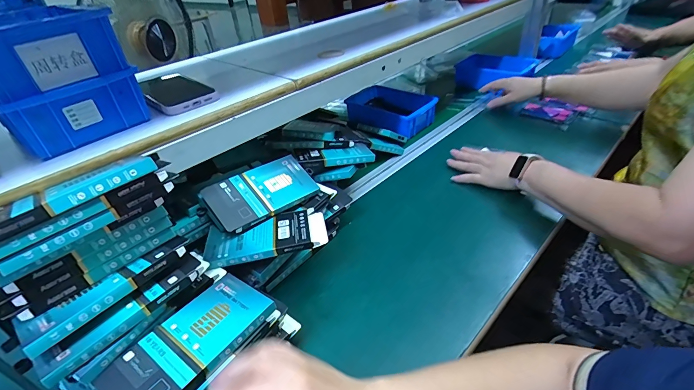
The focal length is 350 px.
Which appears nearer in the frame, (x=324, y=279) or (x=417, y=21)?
(x=324, y=279)

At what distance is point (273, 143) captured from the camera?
1.989 ft

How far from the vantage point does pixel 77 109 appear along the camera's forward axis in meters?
0.374

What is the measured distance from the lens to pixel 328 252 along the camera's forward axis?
0.554 meters

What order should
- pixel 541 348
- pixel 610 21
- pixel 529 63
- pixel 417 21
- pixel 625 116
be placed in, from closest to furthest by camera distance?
pixel 541 348
pixel 625 116
pixel 417 21
pixel 529 63
pixel 610 21

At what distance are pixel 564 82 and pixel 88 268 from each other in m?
0.907

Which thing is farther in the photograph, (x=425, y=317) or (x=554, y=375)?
(x=425, y=317)

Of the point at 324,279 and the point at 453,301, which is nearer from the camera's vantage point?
the point at 453,301

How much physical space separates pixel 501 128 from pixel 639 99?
0.281 metres

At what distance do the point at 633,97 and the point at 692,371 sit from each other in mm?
724

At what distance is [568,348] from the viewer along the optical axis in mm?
347

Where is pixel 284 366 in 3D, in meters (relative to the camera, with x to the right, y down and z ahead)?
(-0.050, 0.137, 0.280)

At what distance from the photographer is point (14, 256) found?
0.923 ft

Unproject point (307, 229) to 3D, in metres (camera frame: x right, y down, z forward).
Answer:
(-0.051, 0.044, 0.453)

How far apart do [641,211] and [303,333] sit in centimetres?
43.4

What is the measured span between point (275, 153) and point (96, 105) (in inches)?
10.37

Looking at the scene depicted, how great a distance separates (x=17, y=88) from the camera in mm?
333

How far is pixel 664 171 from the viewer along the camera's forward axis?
51.9cm

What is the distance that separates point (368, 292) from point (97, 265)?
322 mm

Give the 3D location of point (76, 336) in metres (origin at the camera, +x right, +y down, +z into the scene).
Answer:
(-0.249, 0.130, 0.323)

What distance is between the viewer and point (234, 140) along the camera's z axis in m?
1.220

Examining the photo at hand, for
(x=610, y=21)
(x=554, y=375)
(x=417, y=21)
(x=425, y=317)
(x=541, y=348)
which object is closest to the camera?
(x=554, y=375)

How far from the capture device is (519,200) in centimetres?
60.5
